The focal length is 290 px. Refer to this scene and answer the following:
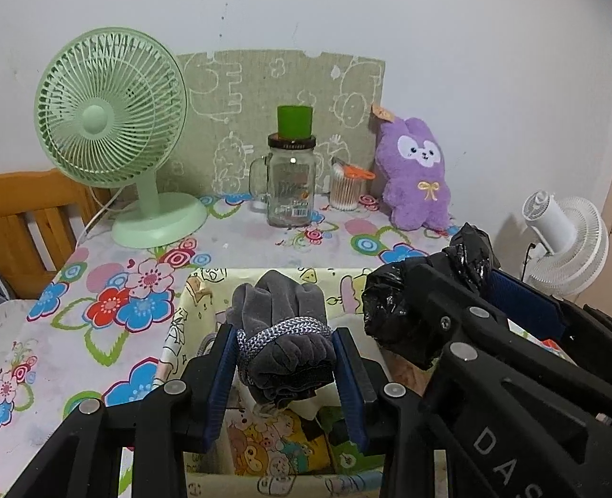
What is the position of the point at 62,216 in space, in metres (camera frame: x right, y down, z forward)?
(-0.550, -0.080, 0.493)

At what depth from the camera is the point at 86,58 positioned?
205mm

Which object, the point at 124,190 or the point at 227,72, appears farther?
the point at 124,190

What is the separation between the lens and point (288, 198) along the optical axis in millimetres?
431

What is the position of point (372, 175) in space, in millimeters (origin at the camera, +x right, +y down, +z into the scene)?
(113, -123, 476)

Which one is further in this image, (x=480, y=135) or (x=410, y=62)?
(x=480, y=135)

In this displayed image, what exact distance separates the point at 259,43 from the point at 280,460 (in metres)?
0.561

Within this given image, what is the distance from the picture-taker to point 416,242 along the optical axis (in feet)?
1.487

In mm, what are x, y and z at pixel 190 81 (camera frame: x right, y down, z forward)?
(-201, -303, 431)

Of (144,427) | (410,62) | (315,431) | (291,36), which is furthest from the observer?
(410,62)

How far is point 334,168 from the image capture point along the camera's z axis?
20.05 inches

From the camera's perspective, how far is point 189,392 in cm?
7.1

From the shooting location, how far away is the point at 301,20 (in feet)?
1.306

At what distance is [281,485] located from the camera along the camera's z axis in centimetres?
9.3

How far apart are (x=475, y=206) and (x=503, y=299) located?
2.152ft

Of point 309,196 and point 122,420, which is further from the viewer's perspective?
point 309,196

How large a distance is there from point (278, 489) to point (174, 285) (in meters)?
0.291

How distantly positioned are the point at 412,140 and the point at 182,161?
1.411ft

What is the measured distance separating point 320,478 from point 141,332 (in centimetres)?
24.8

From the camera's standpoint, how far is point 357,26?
41.3 centimetres

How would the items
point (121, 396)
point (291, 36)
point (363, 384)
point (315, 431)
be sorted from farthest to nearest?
point (291, 36) → point (121, 396) → point (315, 431) → point (363, 384)

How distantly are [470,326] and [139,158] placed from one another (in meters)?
0.367

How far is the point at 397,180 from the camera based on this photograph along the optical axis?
18.70 inches
